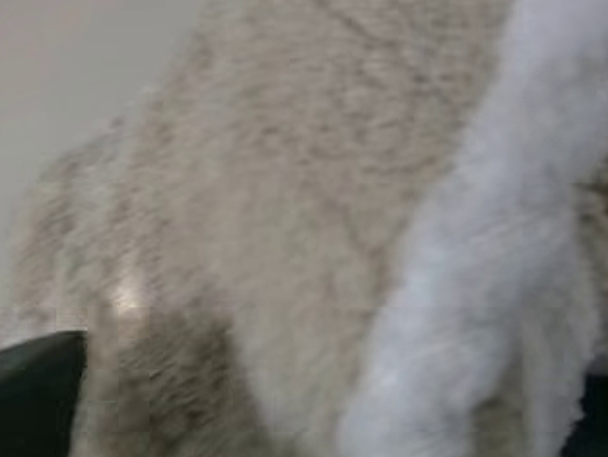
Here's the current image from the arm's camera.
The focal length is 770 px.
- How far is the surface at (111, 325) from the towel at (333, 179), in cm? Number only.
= 4.9
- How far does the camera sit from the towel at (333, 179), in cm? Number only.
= 8.6
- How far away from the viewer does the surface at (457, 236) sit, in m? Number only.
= 0.070
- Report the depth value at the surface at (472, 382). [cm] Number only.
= 6.7
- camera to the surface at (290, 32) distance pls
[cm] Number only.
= 10.1
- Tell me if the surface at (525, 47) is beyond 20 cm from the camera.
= No
